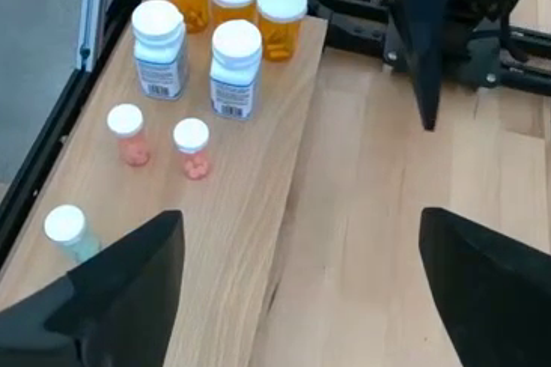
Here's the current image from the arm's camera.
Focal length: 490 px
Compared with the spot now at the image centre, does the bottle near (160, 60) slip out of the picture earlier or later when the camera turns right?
earlier
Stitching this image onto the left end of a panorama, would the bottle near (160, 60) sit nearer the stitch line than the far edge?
no
